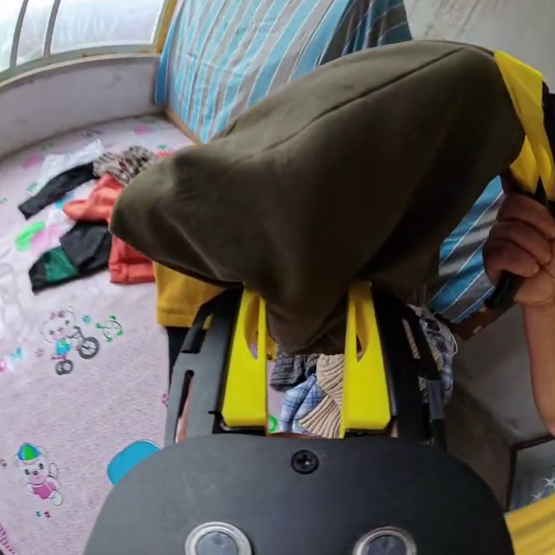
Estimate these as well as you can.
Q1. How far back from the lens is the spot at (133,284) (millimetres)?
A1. 581 mm

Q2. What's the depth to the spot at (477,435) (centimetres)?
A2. 114.4 cm

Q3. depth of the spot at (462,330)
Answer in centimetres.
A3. 77.3 cm

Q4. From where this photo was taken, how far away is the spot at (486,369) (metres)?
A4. 1.213 m

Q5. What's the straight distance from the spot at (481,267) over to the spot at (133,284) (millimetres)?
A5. 1121 mm

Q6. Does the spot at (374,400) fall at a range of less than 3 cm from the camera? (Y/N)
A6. N

